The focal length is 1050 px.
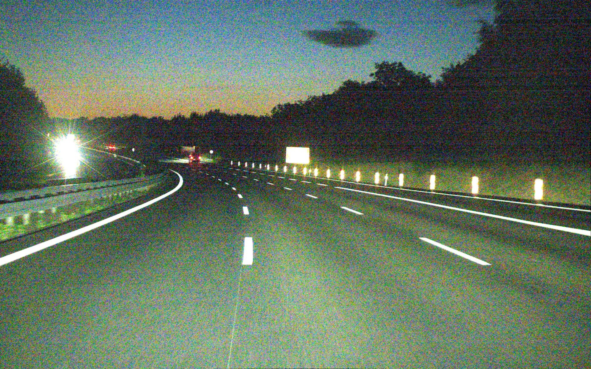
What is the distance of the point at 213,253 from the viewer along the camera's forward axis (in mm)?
18457

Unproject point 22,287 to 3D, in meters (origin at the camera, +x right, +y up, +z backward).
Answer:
(-3.42, -1.34, -13.34)

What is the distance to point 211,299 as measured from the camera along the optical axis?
1228cm

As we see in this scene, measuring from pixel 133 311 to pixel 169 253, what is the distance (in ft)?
24.4

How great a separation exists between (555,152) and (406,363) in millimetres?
55063

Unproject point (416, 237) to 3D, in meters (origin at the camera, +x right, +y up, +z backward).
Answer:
(2.70, -1.24, -23.04)

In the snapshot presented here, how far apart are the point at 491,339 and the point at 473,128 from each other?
64.8m

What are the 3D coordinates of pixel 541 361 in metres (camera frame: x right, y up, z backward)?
(1.99, -1.44, -8.45)

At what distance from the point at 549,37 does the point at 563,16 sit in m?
1.43

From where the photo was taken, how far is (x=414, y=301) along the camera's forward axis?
478 inches

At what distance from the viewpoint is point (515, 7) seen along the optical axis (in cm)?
6247

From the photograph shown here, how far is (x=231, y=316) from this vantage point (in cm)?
1085

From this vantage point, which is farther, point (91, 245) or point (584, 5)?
point (584, 5)

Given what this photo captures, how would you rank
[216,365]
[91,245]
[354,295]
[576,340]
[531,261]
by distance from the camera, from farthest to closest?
[91,245]
[531,261]
[354,295]
[576,340]
[216,365]

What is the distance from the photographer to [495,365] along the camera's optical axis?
8.27 m

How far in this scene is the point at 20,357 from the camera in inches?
331

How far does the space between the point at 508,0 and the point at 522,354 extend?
5570 cm

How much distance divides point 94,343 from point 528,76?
170 ft

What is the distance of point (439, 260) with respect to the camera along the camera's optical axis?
17532 millimetres

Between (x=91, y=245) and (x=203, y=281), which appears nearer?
(x=203, y=281)

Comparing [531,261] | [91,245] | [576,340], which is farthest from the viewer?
[91,245]

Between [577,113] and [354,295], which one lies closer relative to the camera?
[354,295]

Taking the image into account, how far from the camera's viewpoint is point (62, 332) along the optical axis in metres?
9.87
